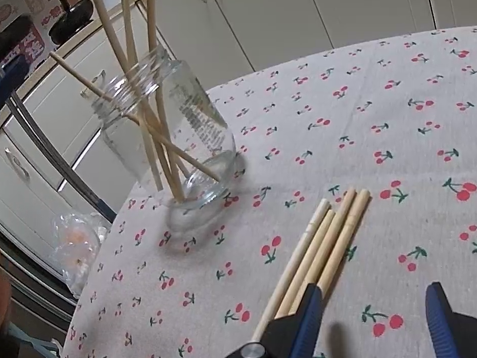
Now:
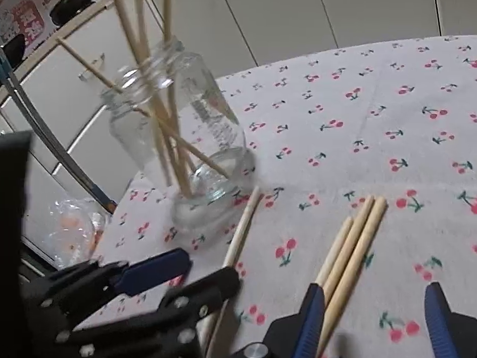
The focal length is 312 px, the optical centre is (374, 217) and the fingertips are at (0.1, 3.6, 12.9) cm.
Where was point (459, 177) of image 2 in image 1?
[444, 165]
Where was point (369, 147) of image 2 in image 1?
[354, 142]
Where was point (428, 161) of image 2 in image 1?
[414, 151]
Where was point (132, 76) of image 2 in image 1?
[122, 85]
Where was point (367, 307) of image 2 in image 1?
[350, 301]
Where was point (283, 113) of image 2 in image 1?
[272, 115]
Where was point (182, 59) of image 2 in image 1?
[168, 65]
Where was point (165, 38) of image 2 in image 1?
[150, 45]
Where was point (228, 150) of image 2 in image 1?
[220, 154]
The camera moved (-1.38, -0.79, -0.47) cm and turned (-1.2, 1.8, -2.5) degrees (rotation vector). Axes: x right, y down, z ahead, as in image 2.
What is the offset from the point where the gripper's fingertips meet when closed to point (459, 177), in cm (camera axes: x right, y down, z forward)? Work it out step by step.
Same point in image 1: (444, 165)
Lens distortion: small
Corrected for the turn = (444, 165) rotated by (1.2, -1.8, 2.5) degrees = (436, 162)
Parallax in x = 436 - 459 = -23 px
Pixels from centre = 436 - 374 = 62 px
Depth = (focal length × move right - pixels from centre × move ahead) / parallax = (312 × (-1.38) - 62 × (-0.47)) / (-23) = (-430.56 - (-29.14)) / (-23) = -401.42 / (-23) = 17.5 cm
Right of the camera = (x - centre x) × depth / focal length = (459 - 374) × 17.5 / 312 = 4.8 cm
Down from the camera = (y - centre y) × depth / focal length = (177 - 217) × 17.5 / 312 = -2.2 cm
From the fingertips = (right, down, depth) - fingertips = (4.8, -2.2, 17.5) - (0.1, 3.6, 12.9) = (4.7, -5.8, 4.6) cm
Between the fingers? no
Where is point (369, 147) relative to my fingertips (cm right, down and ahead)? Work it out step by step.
Same point in image 1: (354, 142)
Lens distortion: small
Corrected for the turn = (354, 142) rotated by (1.2, -1.8, 2.5) degrees = (347, 134)
Parallax in x = 347 - 369 = -22 px
Pixels from centre = 347 - 374 = -27 px
Depth = (focal length × move right - pixels from centre × move ahead) / parallax = (312 × (-1.38) - (-27) × (-0.47)) / (-22) = (-430.56 - 12.69) / (-22) = -443.25 / (-22) = 20.1 cm
Right of the camera = (x - centre x) × depth / focal length = (369 - 374) × 20.1 / 312 = -0.3 cm
Down from the camera = (y - centre y) × depth / focal length = (147 - 217) × 20.1 / 312 = -4.5 cm
From the fingertips = (right, down, depth) - fingertips = (-0.3, -4.5, 20.1) - (0.1, 3.6, 12.9) = (-0.4, -8.1, 7.2) cm
Between the fingers? no
